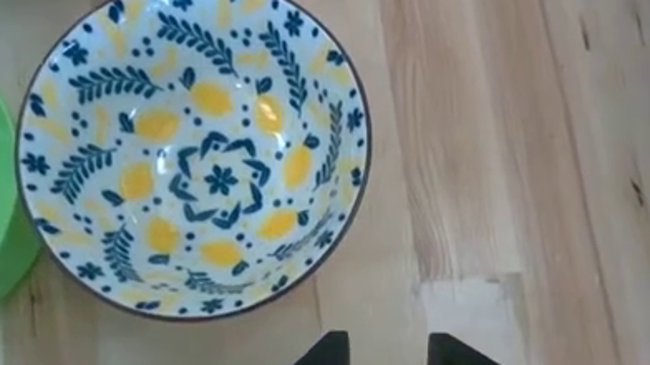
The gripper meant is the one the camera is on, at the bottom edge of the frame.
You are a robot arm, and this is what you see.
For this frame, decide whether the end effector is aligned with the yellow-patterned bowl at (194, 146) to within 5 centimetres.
No

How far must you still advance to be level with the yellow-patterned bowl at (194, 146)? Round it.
0.14 metres or so.

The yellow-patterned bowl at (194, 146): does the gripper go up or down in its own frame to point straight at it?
The gripper should go up.

